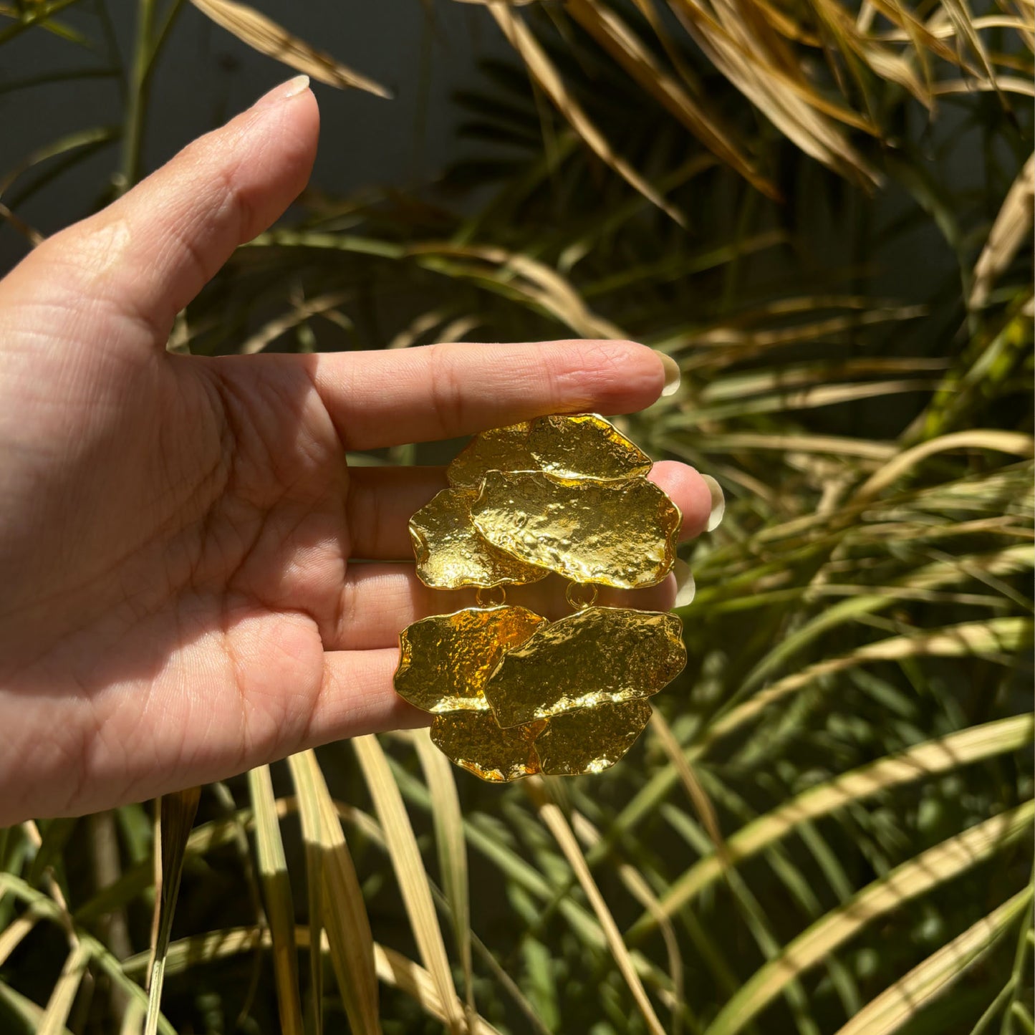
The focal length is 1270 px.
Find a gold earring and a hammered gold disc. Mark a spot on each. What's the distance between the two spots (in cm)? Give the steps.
Gold earring: pixel (516, 650), depth ≈ 24.7 cm
Hammered gold disc: pixel (581, 525), depth ≈ 25.4 cm
Gap across the image ≈ 2.7 cm
Depth gap = 25.4 − 24.7 = 0.7 cm
Total distance = √(gap across the image² + depth gap²) = √(2.7² + 0.7²) = 2.8 cm
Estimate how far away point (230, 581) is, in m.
0.253
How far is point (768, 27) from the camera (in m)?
0.266
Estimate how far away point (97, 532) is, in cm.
22.6
